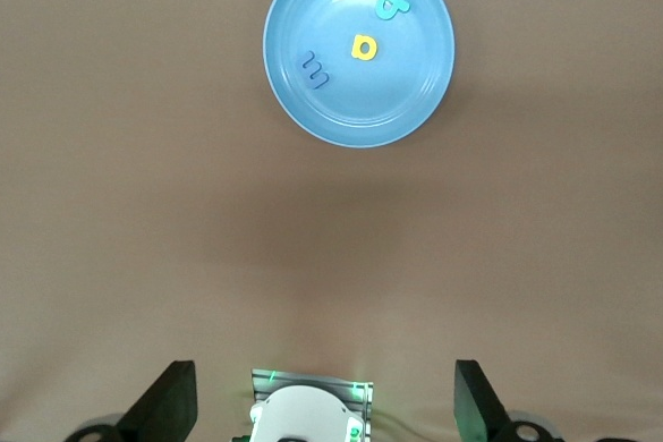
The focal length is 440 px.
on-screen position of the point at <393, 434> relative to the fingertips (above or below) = below
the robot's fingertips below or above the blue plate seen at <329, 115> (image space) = below
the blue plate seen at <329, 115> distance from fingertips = 36.7 cm
